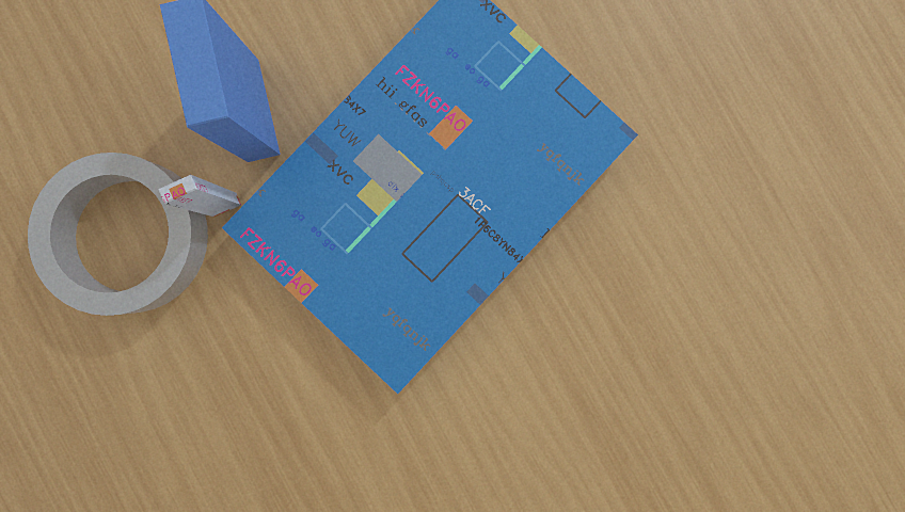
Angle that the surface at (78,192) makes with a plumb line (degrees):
1°
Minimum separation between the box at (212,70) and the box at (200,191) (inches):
0.9 in
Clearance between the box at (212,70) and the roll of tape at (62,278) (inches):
1.7 in
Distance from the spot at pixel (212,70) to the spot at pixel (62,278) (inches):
6.9 in
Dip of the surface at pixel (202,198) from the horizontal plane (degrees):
90°
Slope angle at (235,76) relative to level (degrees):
90°
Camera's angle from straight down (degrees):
2°
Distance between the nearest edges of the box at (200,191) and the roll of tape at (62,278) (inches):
0.2 in
